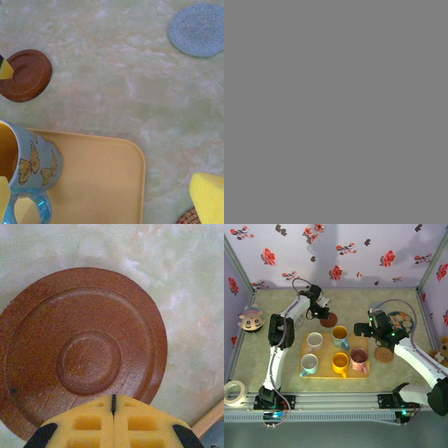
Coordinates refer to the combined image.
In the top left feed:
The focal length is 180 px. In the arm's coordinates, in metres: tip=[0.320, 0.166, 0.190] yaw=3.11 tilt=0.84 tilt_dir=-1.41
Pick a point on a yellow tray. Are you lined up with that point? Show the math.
Yellow tray: pixel (99, 179)
Where the gripper would land if lowered straight down: (125, 184)
Error right in the image ≈ -0.036 m
Error up in the image ≈ 0.006 m
Image right, in the arm's axes = (cos(yaw), sin(yaw)) = (cos(3.11), sin(3.11)) = (-1.000, 0.032)
Image up, in the arm's axes = (-sin(yaw), cos(yaw)) = (-0.032, -1.000)
Move = error right · image right + error up · image up = -0.036 · (-1.000, 0.032) + 0.006 · (-0.032, -1.000) = (0.036, -0.007) m
Goal = tip + move = (0.320, 0.166) + (0.036, -0.007) = (0.356, 0.159) m
Distance to move = √(0.036² + (-0.007)²) = 0.037 m
Lined up (within 0.02 m)? 0.037 ≥ 0.02, so no
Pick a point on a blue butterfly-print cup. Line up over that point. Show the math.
Blue butterfly-print cup: pixel (34, 164)
Where the gripper would land if lowered straight down: (125, 184)
Error right in the image ≈ -0.089 m
Error up in the image ≈ 0.020 m
Image right, in the arm's axes = (cos(yaw), sin(yaw)) = (cos(3.11), sin(3.11)) = (-1.000, 0.032)
Image up, in the arm's axes = (-sin(yaw), cos(yaw)) = (-0.032, -1.000)
Move = error right · image right + error up · image up = -0.089 · (-1.000, 0.032) + 0.020 · (-0.032, -1.000) = (0.088, -0.023) m
Goal = tip + move = (0.320, 0.166) + (0.088, -0.023) = (0.408, 0.143) m
Distance to move = √(0.088² + (-0.023)²) = 0.091 m
Lined up already (within 0.02 m)? 0.091 ≥ 0.02, so no
